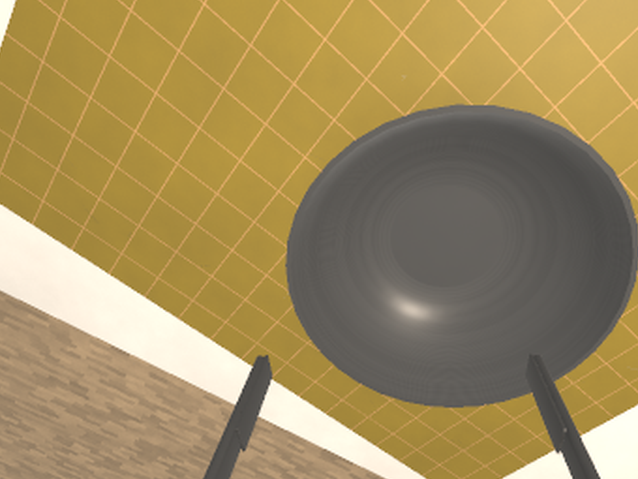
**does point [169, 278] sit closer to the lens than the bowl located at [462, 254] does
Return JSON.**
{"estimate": false}

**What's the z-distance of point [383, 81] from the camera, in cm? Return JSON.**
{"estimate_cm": 22.1}

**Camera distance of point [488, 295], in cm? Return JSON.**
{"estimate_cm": 25.4}

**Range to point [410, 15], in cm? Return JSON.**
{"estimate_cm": 20.4}

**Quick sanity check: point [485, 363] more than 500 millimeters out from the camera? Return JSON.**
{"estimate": false}

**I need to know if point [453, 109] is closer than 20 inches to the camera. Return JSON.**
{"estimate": true}

